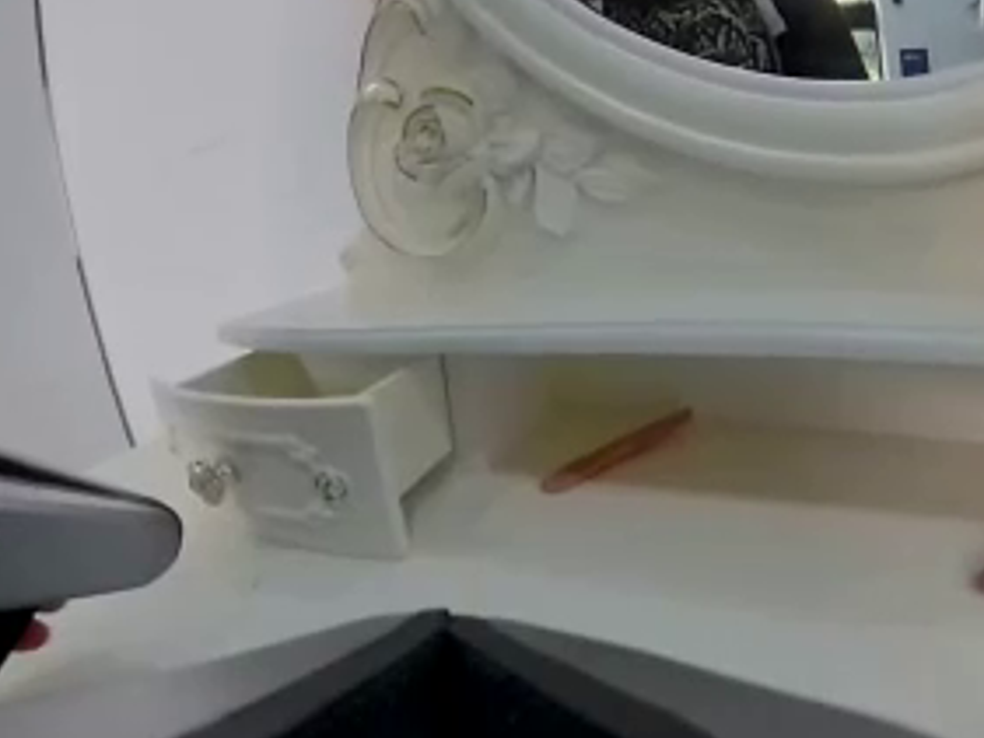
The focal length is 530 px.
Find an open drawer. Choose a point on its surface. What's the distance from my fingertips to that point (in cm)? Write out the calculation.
Where the fingertips would meet: at (440, 615), depth ≈ 10.7 cm
Open drawer: at (306, 456), depth ≈ 21.2 cm
Ahead = object depth − fingertip depth = 21.2 − 10.7 = 10.5 cm
Right of the fingertips ≈ -6.2 cm
Down from the fingertips ≈ -1.6 cm
Total distance = √(ahead² + right² + down²) = √(10.5² + (-6.2)² + (-1.6)²) = 12.3 cm
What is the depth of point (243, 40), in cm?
41.8
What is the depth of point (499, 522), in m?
0.240
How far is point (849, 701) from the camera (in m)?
0.121
